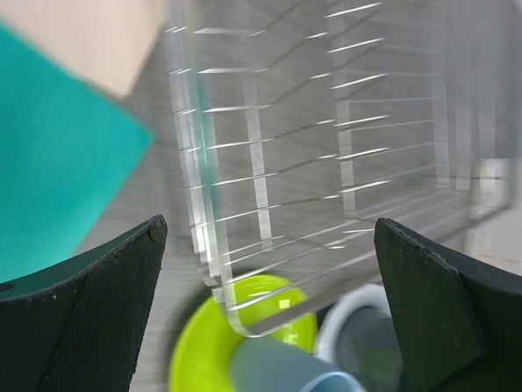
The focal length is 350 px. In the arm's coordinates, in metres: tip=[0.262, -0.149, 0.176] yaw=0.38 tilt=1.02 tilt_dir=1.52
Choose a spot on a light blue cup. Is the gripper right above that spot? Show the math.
Light blue cup: at (268, 365)
Spot straight below the gripper: (161, 205)
Gap right in the picture ≈ 0.069 m
Gap up in the picture ≈ -0.129 m
Picture right, in the arm's axes = (cos(yaw), sin(yaw)) = (cos(0.38), sin(0.38)) = (0.929, 0.371)
Picture up, in the arm's axes = (-sin(yaw), cos(yaw)) = (-0.371, 0.929)
Move = gap right × picture right + gap up × picture up = 0.069 × (0.929, 0.371) + (-0.129) × (-0.371, 0.929) = (0.112, -0.094) m
Goal = tip + move = (0.262, -0.149) + (0.112, -0.094) = (0.374, -0.243) m
Length of the move = √(0.112² + (-0.094)²) = 0.146 m
Lined up (within 0.02 m)? 0.146 ≥ 0.02, so no
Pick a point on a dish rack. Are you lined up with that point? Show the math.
Dish rack: at (344, 98)
Spot straight below the gripper: (161, 205)
Gap right in the picture ≈ 0.208 m
Gap up in the picture ≈ 0.118 m
Picture right, in the arm's axes = (cos(yaw), sin(yaw)) = (cos(0.38), sin(0.38)) = (0.929, 0.371)
Picture up, in the arm's axes = (-sin(yaw), cos(yaw)) = (-0.371, 0.929)
Move = gap right × picture right + gap up × picture up = 0.208 × (0.929, 0.371) + 0.118 × (-0.371, 0.929) = (0.149, 0.187) m
Goal = tip + move = (0.262, -0.149) + (0.149, 0.187) = (0.411, 0.038) m
Length of the move = √(0.149² + 0.187²) = 0.239 m
Lined up (within 0.02 m)? 0.239 ≥ 0.02, so no
